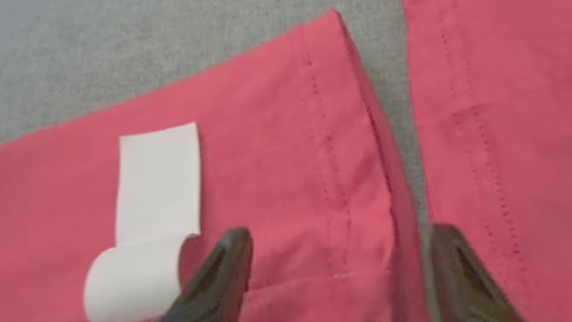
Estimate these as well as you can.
**Question:** Let me check the distance from point (545, 17) to point (496, 27). Answer in centimetres. Return JSON.
**Answer:** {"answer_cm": 1.3}

**Question:** Let me check the distance from point (543, 3) to point (204, 307). Answer in centimetres. Return JSON.
**Answer:** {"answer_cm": 10.8}

**Question:** Let me check the distance from point (479, 313) to point (133, 288). Answer in centimetres. Return JSON.
**Answer:** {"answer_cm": 8.3}

**Question:** Find the distance between point (204, 307) and the camera. Answer in centimetres. Return JSON.
**Answer:** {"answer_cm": 8.1}

**Question:** When you look at this picture and think about how far things are from the camera, which would you say is nearer, point (545, 17) or point (479, 313)? Return JSON.
**Answer:** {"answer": "point (479, 313)"}

